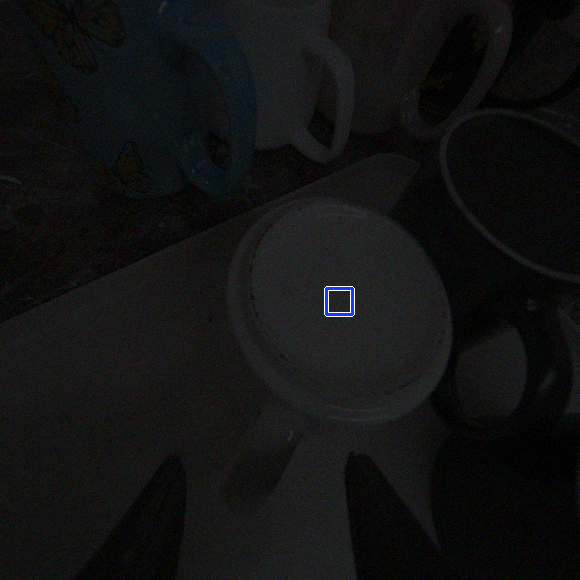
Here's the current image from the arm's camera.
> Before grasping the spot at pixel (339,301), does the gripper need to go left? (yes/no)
no
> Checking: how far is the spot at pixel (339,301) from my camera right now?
Depth: 0.109 m.
